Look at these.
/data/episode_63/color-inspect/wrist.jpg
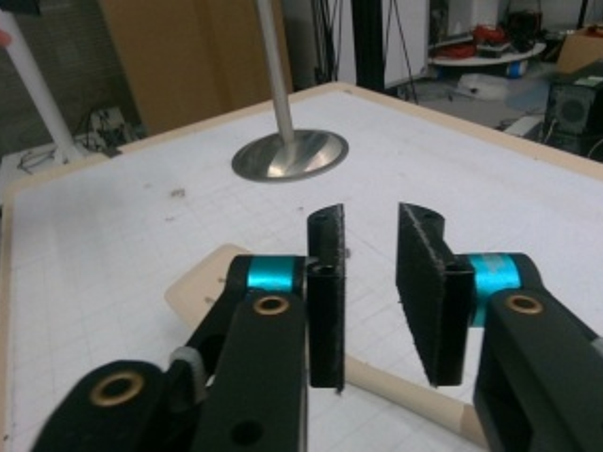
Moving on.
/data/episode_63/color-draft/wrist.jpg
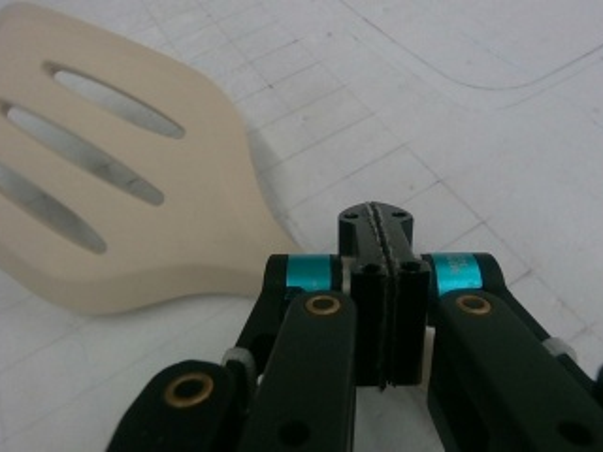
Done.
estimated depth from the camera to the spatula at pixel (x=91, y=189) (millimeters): 107
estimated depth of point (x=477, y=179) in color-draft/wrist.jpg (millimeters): 129
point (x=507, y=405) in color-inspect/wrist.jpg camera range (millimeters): 63
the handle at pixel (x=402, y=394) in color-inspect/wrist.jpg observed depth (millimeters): 230
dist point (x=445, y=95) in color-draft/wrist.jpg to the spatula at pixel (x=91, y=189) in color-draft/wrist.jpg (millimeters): 123
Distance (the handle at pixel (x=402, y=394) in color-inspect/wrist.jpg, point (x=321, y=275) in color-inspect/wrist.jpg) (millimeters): 185
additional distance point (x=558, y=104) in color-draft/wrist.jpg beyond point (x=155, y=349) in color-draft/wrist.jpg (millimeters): 23
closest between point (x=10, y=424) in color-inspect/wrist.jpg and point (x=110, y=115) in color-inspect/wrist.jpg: point (x=10, y=424) in color-inspect/wrist.jpg
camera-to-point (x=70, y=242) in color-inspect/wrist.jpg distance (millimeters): 425
